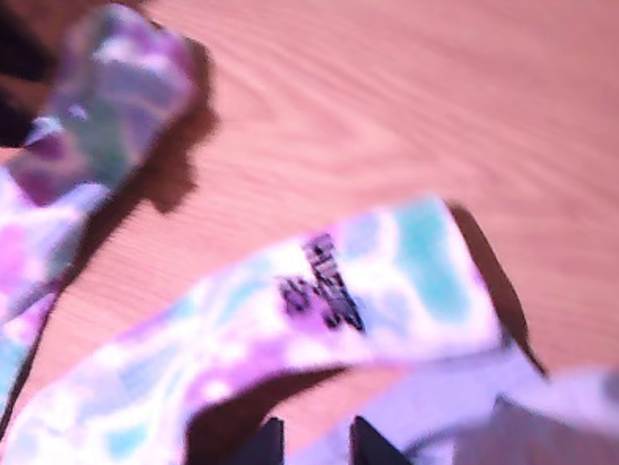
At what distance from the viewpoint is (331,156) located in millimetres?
290

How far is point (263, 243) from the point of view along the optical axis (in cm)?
28.3

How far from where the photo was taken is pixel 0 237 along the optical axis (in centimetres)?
27.7

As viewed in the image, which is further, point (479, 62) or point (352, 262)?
point (479, 62)

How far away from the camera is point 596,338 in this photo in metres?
0.246

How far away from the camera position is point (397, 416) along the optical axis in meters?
0.247

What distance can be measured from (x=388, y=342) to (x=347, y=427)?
42 mm

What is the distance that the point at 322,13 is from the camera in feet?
1.028

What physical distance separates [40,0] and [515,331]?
0.866 ft

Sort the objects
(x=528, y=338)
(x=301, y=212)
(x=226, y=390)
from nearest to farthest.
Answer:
(x=226, y=390), (x=528, y=338), (x=301, y=212)

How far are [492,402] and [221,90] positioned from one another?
0.558 feet

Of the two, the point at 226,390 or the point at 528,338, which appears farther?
the point at 528,338

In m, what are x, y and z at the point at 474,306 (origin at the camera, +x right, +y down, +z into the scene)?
(0.054, 0.024, 0.231)

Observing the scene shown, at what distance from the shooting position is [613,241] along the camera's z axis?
0.840 feet

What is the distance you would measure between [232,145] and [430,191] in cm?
8.5

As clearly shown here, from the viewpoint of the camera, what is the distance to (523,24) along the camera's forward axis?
29.2 centimetres

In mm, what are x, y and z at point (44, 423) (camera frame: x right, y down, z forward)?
(-103, 74, 273)

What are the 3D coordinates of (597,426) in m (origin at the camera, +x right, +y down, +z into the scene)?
(0.077, 0.052, 0.188)

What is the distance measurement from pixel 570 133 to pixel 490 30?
5.5cm

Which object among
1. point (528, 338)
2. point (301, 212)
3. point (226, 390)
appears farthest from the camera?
point (301, 212)

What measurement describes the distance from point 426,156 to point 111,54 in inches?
5.16

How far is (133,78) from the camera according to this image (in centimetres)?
28.3

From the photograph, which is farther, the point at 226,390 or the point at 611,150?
the point at 611,150
